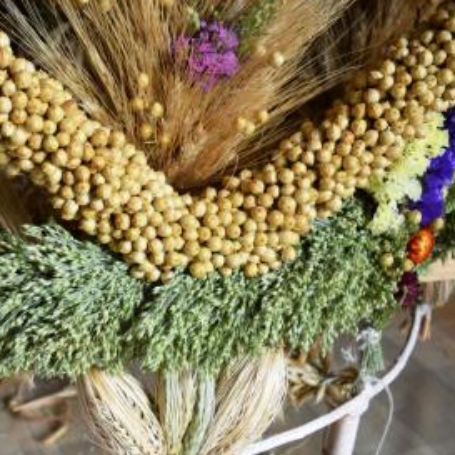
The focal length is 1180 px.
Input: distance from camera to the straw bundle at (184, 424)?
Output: 66.1 cm.
